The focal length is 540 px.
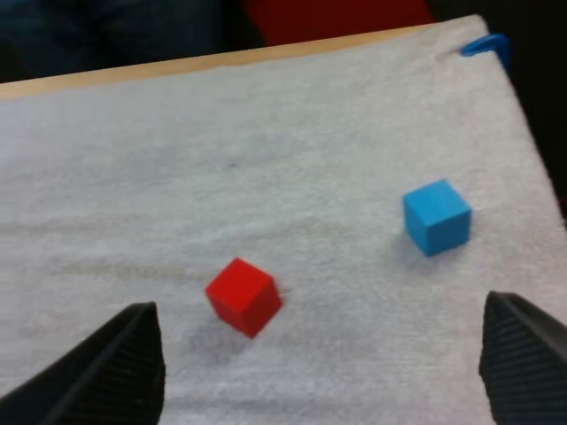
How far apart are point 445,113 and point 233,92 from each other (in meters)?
0.241

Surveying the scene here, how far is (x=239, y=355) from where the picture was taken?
39.8 cm

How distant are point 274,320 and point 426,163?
0.666 ft

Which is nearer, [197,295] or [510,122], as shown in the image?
[197,295]

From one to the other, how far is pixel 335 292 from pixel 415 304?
0.061 meters

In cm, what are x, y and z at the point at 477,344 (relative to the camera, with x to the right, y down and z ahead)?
(12.6, 8.3, 36.5)

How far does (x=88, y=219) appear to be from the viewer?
1.742 feet

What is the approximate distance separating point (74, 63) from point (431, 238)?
623mm

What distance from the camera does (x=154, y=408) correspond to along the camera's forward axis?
0.104 m

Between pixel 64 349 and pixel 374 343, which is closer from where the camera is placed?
pixel 374 343

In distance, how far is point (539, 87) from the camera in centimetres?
101.0

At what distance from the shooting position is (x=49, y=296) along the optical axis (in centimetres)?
47.4

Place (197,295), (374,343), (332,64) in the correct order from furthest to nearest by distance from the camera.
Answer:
(332,64)
(197,295)
(374,343)

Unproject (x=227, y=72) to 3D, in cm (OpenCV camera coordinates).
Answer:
(-7.6, -18.0, 65.3)

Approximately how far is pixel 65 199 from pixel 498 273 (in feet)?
1.377

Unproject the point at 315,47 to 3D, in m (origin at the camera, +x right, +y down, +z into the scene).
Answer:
(0.031, -0.209, 0.652)

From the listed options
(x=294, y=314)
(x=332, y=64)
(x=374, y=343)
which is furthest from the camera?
(x=332, y=64)

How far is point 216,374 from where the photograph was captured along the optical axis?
0.391m

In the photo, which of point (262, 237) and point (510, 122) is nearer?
point (262, 237)

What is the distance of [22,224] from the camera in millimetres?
545

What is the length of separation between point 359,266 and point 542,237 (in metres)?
0.139

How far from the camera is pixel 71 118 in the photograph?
2.152 ft

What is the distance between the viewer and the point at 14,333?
1.491ft
